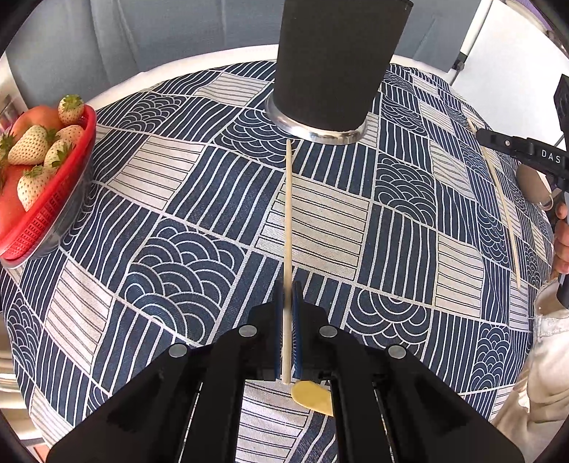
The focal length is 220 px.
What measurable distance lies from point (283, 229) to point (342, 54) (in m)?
0.143

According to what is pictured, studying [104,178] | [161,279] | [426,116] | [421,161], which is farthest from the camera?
[426,116]

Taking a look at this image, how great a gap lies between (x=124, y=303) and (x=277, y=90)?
229mm

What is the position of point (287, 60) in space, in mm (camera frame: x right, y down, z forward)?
(3, -148, 153)

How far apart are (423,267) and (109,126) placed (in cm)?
37.1

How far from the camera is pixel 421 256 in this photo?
0.535 feet

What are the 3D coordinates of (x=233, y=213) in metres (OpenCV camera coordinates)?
(-0.037, -0.013, 0.160)

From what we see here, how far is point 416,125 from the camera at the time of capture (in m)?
0.251

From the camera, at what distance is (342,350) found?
0.062m

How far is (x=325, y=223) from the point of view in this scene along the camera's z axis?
16.6 centimetres

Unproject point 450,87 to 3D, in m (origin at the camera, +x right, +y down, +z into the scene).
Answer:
(0.479, -0.418, 0.408)

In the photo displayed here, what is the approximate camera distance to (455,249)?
0.171 meters

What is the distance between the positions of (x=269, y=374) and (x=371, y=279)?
112 mm

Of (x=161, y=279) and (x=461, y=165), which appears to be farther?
(x=461, y=165)

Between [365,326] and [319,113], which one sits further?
[319,113]

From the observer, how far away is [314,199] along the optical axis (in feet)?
0.569

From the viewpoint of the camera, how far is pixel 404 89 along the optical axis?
1.027 ft

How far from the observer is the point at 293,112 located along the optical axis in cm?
19.3

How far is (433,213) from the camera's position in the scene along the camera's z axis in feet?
0.608

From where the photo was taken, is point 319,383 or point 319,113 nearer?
point 319,383

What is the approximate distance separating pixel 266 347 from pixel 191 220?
0.373ft

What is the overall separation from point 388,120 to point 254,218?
0.739 feet

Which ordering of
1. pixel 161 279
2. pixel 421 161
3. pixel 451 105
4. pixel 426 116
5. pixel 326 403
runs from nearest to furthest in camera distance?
1. pixel 326 403
2. pixel 161 279
3. pixel 421 161
4. pixel 426 116
5. pixel 451 105
